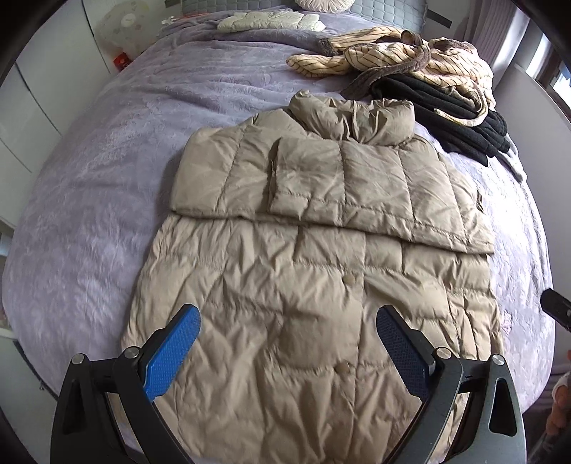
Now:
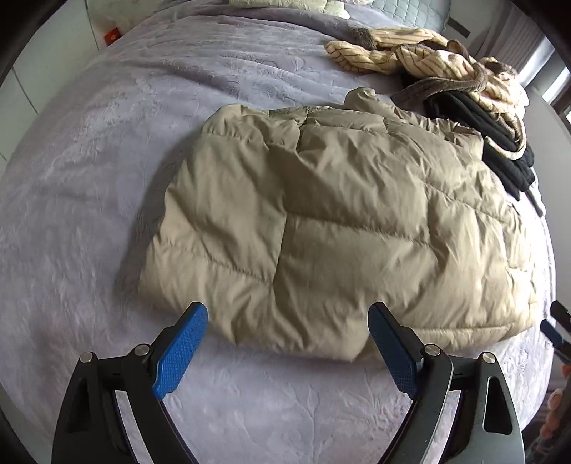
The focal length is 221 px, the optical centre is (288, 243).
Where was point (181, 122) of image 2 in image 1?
[179, 133]
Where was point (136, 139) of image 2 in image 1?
[149, 146]
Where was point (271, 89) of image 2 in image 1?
[241, 103]
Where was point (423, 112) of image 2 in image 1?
[369, 98]
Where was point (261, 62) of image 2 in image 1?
[238, 82]
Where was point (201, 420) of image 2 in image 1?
[168, 305]
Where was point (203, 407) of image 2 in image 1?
[170, 294]
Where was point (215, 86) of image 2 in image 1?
[203, 105]
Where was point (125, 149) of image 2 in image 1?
[142, 153]
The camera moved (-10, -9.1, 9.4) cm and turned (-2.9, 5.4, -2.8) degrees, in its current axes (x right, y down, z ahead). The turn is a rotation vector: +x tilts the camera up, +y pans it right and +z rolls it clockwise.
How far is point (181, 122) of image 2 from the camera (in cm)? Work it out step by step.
Match in image 1: (179, 133)
Lens distortion: too large to triangulate
Estimated depth ≈ 26.4 cm
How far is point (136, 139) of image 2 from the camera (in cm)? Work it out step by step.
Match in image 1: (149, 146)
Lens distortion: too large to triangulate
Estimated depth ≈ 24.7 cm
